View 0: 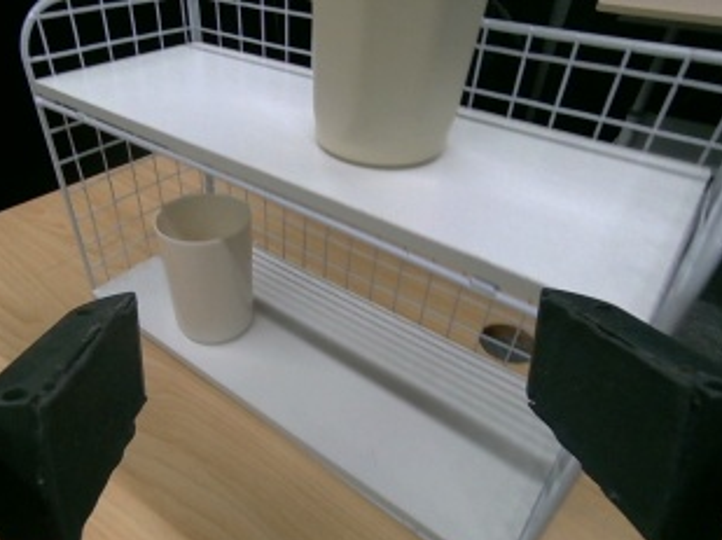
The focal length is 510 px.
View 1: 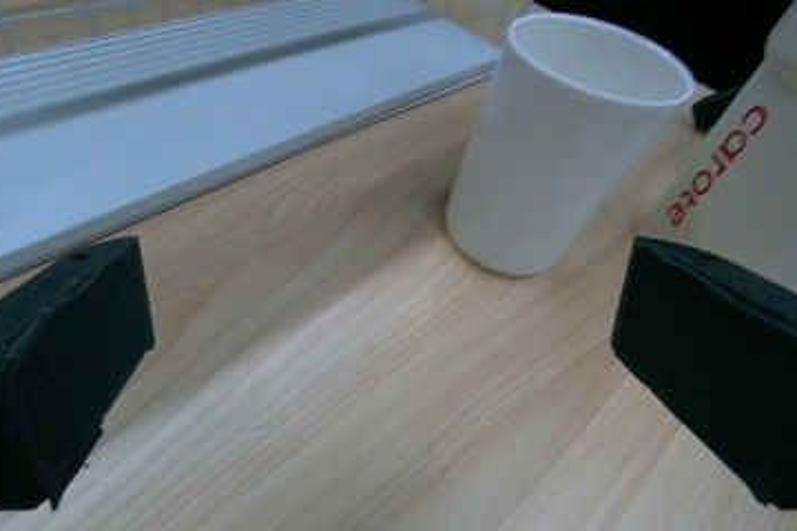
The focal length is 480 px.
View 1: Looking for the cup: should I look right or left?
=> right
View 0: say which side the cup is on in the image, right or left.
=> left
